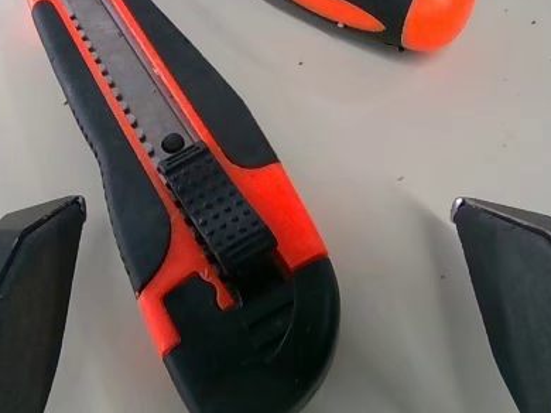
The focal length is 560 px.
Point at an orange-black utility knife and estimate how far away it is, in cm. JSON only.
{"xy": [218, 239], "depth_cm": 9.6}
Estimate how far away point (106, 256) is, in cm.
11.7
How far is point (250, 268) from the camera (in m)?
0.096
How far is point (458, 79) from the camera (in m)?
0.131
